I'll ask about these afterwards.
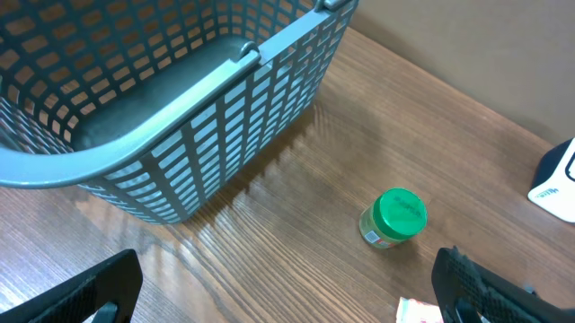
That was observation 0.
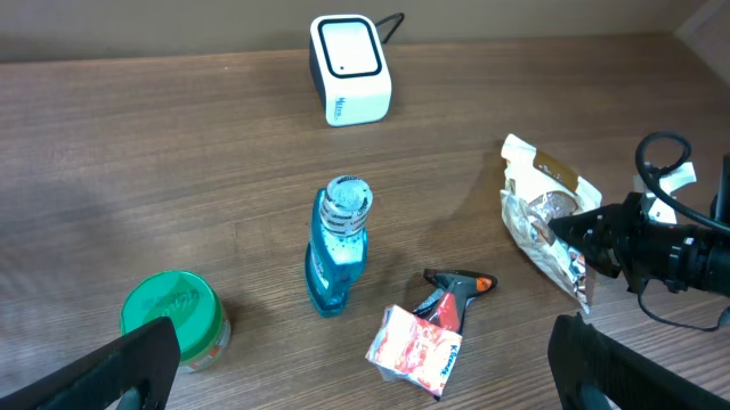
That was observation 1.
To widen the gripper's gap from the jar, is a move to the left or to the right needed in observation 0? left
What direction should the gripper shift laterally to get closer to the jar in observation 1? left
